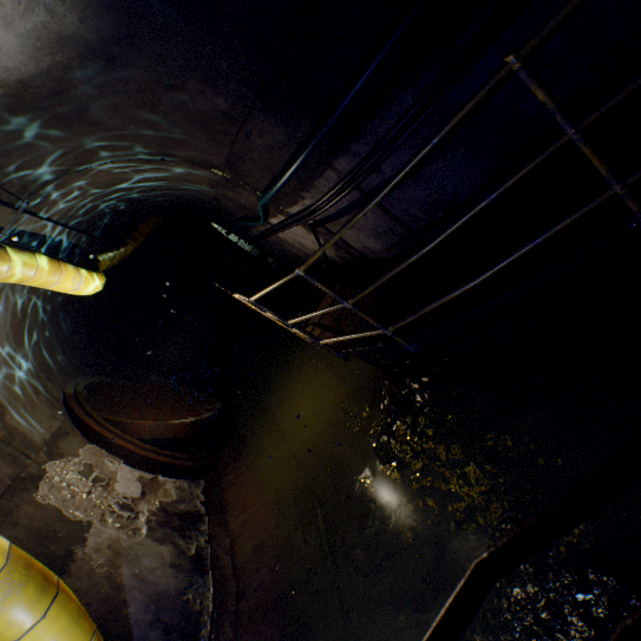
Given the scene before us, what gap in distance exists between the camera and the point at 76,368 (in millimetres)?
7655

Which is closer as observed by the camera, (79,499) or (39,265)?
(39,265)

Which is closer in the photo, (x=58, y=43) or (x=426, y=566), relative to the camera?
(x=58, y=43)

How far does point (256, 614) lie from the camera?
4.27 meters

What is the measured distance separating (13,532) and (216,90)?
15.1 feet

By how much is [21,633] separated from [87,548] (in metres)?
1.80

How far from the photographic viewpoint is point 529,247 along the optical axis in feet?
7.92

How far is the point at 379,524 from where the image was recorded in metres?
3.96

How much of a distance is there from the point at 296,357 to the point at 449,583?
5899 millimetres

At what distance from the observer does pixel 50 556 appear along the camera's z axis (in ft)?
12.6

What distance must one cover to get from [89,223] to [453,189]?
6.50 meters

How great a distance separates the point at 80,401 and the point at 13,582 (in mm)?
4502

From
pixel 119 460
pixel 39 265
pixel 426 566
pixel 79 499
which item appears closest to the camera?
pixel 426 566

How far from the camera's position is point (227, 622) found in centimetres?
431

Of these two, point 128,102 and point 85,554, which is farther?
point 85,554

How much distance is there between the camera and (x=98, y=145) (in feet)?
13.3

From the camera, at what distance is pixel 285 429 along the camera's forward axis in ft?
23.3

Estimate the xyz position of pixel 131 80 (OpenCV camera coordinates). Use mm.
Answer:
(-1555, -1988, 3115)

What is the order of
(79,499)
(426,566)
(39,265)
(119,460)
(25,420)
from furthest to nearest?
(119,460)
(25,420)
(79,499)
(39,265)
(426,566)

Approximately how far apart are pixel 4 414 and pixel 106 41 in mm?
4555

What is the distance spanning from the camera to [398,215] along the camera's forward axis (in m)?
4.05

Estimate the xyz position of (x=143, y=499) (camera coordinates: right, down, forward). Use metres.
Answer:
(-2.50, 2.54, 5.49)

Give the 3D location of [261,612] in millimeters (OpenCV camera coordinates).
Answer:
(-641, 3219, 4277)
